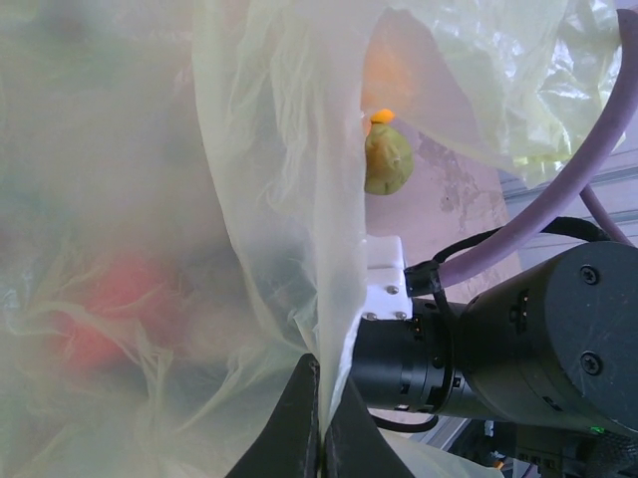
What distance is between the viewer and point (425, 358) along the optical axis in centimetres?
17.0

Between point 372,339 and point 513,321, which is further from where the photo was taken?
point 372,339

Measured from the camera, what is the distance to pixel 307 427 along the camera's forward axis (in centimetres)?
6.1

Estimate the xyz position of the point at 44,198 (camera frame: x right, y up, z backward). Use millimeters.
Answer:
(-164, 23, -233)

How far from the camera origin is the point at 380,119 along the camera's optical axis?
1.293 ft

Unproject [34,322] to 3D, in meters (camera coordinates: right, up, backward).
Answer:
(-0.163, -0.050, -0.223)

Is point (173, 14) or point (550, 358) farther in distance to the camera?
point (173, 14)

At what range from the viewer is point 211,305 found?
11.06 inches

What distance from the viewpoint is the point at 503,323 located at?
13.4 centimetres

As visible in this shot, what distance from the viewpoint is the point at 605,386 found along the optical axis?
105 millimetres

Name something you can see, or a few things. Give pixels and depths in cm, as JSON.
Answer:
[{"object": "green pear-shaped fruit", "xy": [388, 162], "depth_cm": 37.3}]

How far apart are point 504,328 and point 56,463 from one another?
250 mm

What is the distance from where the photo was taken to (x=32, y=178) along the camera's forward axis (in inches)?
9.08

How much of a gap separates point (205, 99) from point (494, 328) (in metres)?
0.244

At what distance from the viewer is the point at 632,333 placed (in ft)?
0.354

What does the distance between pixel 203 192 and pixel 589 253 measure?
242mm

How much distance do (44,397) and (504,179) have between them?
735 mm
